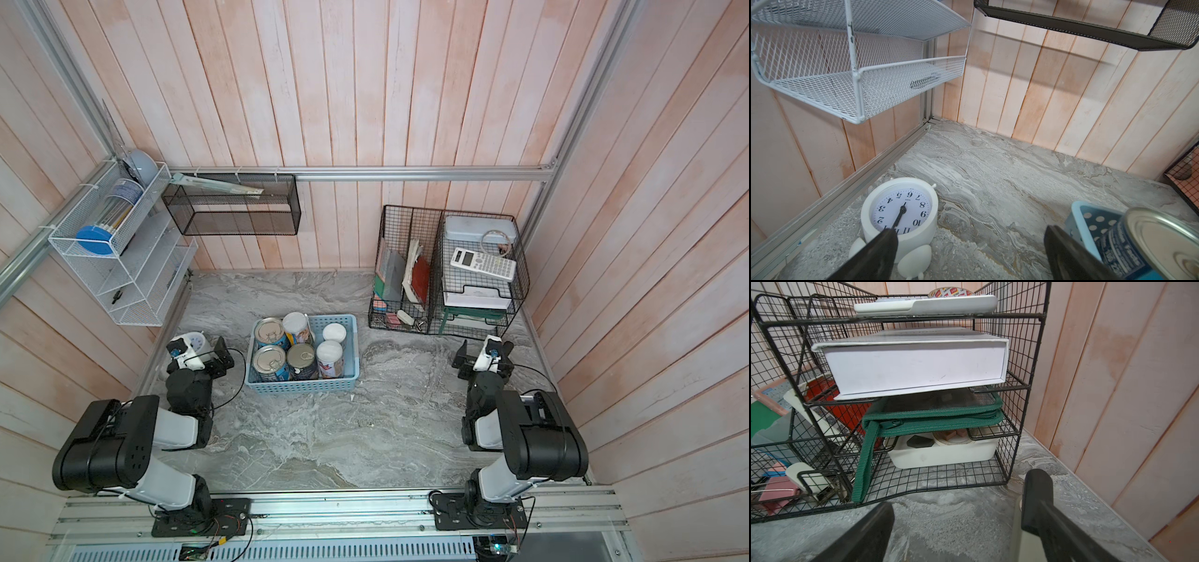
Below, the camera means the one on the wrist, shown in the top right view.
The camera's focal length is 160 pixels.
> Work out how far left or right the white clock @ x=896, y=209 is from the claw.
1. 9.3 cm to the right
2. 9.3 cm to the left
2
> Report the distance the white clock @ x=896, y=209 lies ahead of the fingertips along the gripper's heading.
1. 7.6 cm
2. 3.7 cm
1
